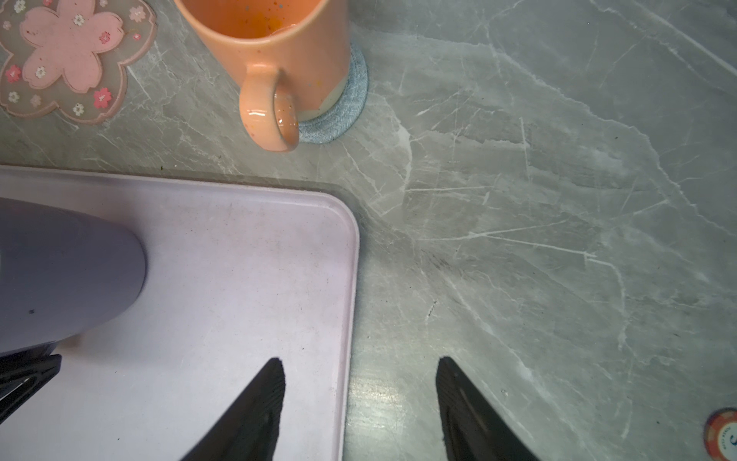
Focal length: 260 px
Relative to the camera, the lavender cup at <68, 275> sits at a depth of 15.3 centimetres.
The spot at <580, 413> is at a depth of 19.4 centimetres.
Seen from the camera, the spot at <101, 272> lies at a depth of 17.4 centimetres.
